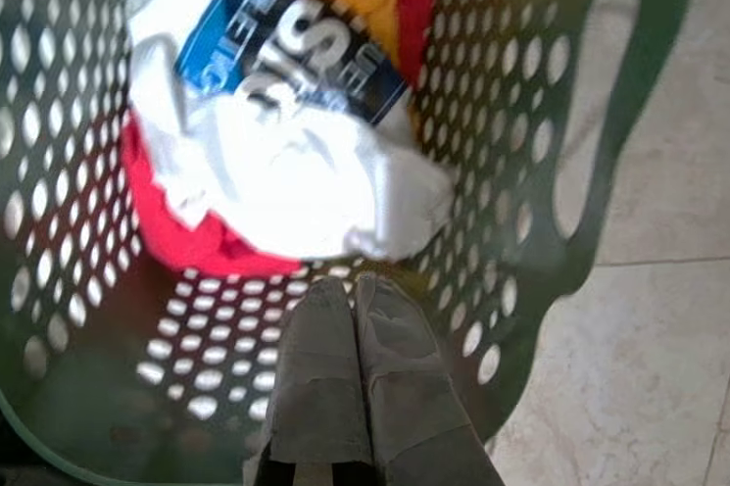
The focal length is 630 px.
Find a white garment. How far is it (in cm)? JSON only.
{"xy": [324, 192], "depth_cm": 45.9}
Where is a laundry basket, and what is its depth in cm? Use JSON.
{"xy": [128, 344], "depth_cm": 42.9}
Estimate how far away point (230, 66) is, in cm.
44.7
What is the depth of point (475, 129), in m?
0.396
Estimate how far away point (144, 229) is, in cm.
49.0
